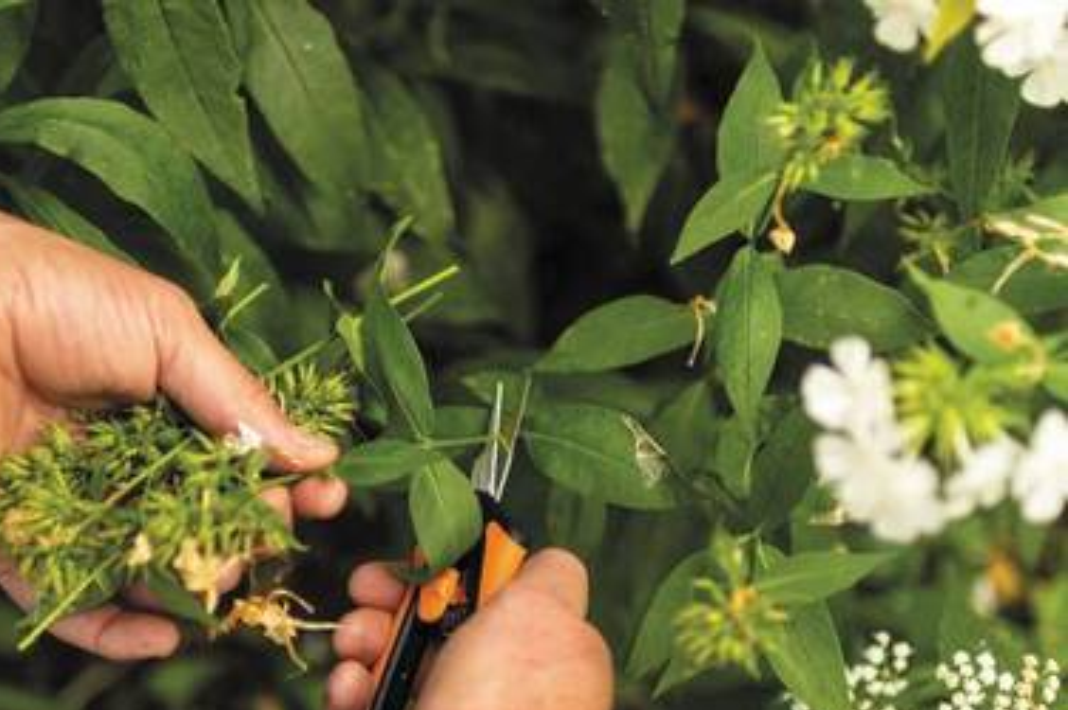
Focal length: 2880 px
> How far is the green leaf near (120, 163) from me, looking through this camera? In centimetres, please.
99.6 cm
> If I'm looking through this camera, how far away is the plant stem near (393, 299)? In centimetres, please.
102.2 cm
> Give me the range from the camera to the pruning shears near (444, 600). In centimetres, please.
99.9 cm
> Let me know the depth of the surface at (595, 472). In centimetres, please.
99.4 cm
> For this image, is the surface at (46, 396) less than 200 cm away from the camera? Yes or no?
yes
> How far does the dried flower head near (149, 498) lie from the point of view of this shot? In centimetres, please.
92.0 cm
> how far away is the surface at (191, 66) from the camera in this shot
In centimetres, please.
101.6 cm
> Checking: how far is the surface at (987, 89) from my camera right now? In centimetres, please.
97.9 cm
